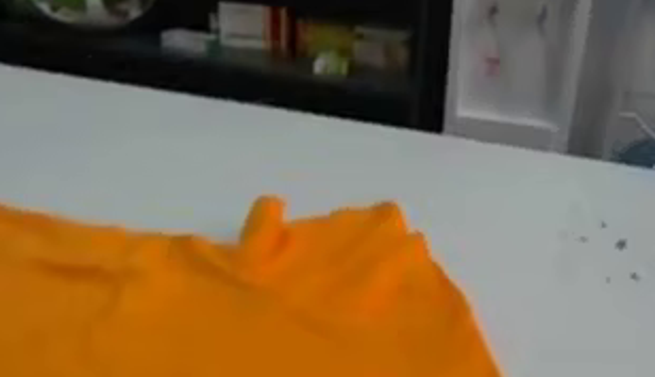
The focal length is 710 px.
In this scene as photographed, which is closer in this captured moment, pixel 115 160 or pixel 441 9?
pixel 115 160

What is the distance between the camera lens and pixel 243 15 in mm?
1957

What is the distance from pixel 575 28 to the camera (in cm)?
144.3

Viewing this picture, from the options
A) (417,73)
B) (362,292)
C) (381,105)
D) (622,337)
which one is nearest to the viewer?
(622,337)

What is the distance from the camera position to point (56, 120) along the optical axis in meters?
0.704

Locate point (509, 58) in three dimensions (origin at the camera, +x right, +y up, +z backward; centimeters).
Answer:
(40.1, 28.8, -154.0)

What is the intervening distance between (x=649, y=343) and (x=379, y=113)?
1582 millimetres

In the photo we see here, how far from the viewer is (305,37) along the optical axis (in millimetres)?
1949

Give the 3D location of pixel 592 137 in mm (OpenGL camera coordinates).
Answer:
(729, 146, -1871)

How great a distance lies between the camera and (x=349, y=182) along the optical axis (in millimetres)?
598

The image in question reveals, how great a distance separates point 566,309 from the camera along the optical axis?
1.437 ft

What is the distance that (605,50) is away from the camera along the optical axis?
1.766m

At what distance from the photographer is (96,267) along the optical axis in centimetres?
49.2

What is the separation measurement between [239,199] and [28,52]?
195.6cm

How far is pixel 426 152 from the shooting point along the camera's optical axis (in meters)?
0.649

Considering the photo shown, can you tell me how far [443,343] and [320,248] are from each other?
0.130 metres

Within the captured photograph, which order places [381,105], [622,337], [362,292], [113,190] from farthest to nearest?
[381,105] → [113,190] → [362,292] → [622,337]

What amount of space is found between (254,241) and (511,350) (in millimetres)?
188

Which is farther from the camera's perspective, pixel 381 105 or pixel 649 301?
pixel 381 105

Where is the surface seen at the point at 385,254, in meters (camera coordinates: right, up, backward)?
(0.041, -0.046, -0.492)

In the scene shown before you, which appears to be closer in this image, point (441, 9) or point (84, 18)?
point (441, 9)

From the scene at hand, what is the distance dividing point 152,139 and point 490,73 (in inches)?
41.63

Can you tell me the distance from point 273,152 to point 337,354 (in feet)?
0.903
